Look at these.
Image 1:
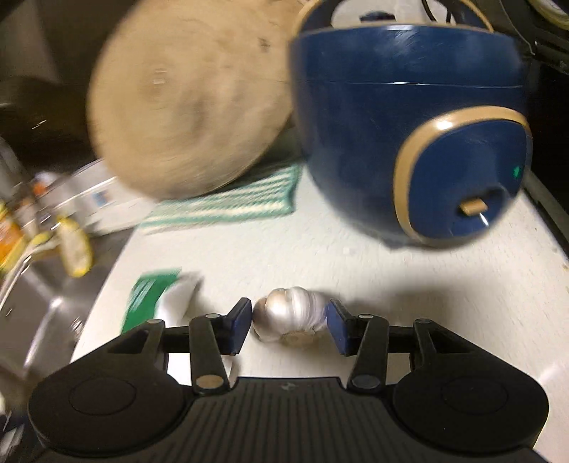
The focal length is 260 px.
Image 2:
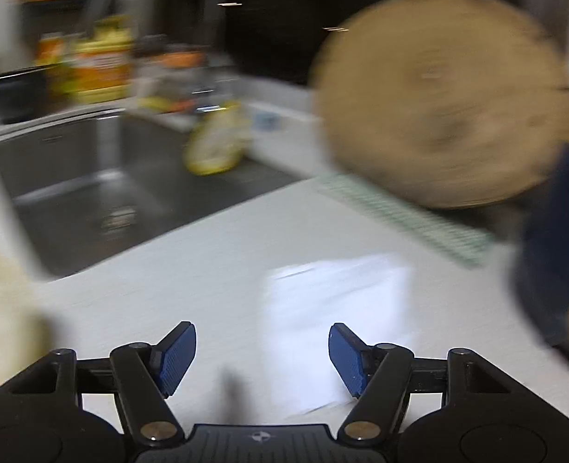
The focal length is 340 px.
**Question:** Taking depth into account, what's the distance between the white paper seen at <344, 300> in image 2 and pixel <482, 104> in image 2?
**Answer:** Around 30.4 cm.

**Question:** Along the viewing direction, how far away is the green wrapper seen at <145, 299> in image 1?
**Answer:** Roughly 21.0 cm from the viewpoint.

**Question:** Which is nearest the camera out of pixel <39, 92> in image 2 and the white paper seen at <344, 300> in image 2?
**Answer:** The white paper seen at <344, 300> in image 2 is the nearer one.

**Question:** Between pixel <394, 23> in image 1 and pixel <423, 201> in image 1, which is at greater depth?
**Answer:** Pixel <423, 201> in image 1 is further away.

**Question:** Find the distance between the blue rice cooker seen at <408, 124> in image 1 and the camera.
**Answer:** It's 12.1 cm away.

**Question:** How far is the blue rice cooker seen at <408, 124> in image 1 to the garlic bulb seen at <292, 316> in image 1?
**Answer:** Somewhere around 11.8 cm.

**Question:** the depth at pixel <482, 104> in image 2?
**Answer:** 36.0 cm or so.

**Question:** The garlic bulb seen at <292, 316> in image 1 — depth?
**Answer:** Roughly 13.1 cm from the viewpoint.

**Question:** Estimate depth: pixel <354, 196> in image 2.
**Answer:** 44.0 cm.

